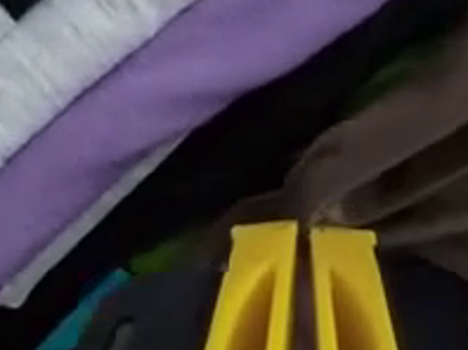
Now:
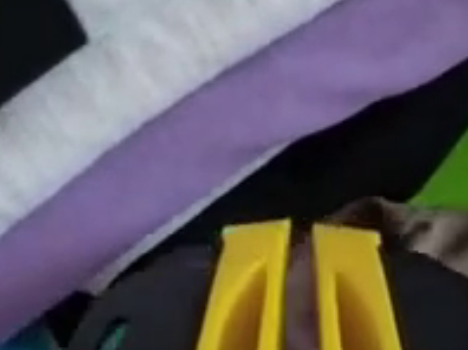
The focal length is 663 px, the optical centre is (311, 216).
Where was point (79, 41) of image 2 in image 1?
out of view
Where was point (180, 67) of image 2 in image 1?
[24, 106]
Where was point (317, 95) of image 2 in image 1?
[168, 104]
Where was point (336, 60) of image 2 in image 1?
[183, 67]
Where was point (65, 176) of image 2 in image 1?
out of view
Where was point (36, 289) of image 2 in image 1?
out of view
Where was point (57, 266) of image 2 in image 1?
out of view
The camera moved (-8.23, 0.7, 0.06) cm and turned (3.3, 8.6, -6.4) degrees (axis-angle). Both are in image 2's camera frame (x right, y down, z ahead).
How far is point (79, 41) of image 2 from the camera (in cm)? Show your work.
Match in image 1: out of view, so can't triangulate
Depth by eye ≈ 16.8 cm
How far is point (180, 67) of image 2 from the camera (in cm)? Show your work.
Match in image 1: (24, 106)
Lens distortion: too large to triangulate
Depth by eye ≈ 19.1 cm
